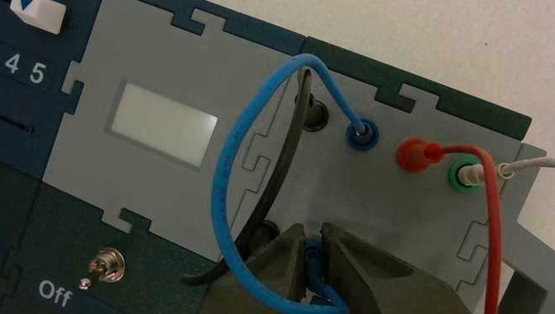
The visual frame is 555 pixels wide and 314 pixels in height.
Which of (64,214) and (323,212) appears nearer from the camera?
(323,212)

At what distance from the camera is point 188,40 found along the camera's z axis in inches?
6.67

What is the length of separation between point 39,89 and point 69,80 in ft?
0.057

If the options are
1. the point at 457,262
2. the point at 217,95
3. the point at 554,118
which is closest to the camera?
the point at 457,262

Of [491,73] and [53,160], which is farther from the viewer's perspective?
[491,73]

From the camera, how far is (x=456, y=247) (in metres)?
0.145

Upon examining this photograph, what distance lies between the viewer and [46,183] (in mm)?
183

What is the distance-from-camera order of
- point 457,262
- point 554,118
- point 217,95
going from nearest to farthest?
point 457,262
point 217,95
point 554,118

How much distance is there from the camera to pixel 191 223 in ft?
0.551

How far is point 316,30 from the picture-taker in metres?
0.245

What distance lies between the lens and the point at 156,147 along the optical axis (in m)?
0.172

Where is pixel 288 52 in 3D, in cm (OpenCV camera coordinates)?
(0.5, -4.6, 16.1)

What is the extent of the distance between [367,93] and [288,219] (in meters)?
0.064

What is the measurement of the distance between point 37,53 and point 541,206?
0.298m

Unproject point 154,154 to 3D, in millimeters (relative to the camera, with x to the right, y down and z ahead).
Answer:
(-58, -1, 172)

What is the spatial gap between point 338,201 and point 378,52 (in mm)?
127

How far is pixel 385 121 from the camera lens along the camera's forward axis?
0.498 ft

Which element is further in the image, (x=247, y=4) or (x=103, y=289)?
(x=247, y=4)

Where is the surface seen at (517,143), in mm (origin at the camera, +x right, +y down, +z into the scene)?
(98, -6, 142)

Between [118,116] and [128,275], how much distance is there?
77 mm

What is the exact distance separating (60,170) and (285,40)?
0.127m

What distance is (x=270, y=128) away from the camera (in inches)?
6.35

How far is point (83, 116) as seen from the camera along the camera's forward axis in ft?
0.588
